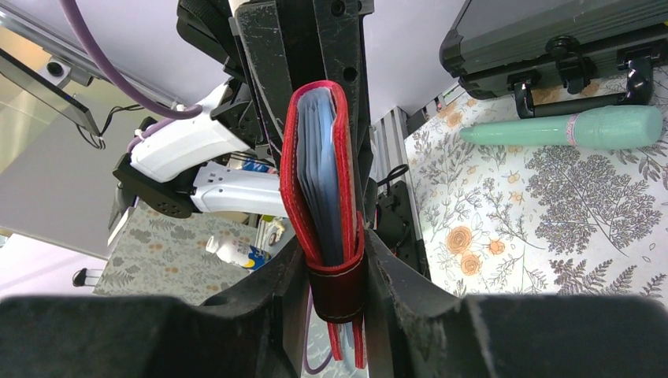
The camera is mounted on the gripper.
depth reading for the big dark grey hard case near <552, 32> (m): 0.363
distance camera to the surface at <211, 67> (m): 0.647
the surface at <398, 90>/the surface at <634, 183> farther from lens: surface at <398, 90>
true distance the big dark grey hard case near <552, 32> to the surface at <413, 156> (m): 0.293
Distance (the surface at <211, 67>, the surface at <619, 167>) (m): 0.645
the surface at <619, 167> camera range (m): 0.344
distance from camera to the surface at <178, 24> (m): 0.257
